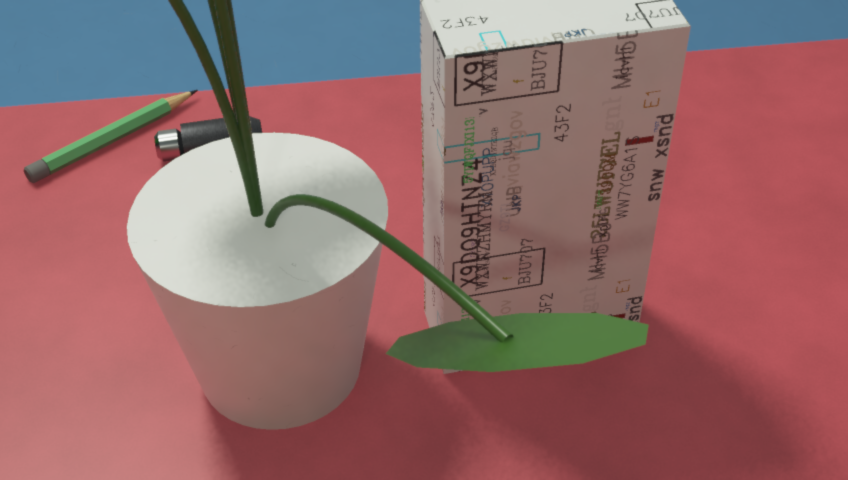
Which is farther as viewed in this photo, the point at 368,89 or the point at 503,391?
the point at 368,89

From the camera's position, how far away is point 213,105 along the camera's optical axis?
639 millimetres

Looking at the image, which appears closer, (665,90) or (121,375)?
(665,90)

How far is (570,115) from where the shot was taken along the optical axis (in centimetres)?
41.4

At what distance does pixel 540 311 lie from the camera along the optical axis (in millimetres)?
482

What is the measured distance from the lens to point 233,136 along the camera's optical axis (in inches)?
16.13

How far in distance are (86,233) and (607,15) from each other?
0.290 m

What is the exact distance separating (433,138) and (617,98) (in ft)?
0.226

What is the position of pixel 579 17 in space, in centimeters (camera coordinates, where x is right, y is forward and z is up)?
(5.4, 40.2, 7.7)

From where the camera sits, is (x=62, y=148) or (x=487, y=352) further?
(x=62, y=148)

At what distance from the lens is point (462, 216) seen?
436mm

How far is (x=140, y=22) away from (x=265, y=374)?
169.1 centimetres

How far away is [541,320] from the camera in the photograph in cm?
32.9

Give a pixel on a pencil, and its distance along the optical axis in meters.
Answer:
(103, 137), 0.607 meters

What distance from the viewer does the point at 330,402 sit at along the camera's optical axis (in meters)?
0.477

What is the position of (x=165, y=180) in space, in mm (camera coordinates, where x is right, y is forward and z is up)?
(-102, 455, 23)

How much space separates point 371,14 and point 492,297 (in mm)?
1619

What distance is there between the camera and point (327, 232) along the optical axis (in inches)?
17.02
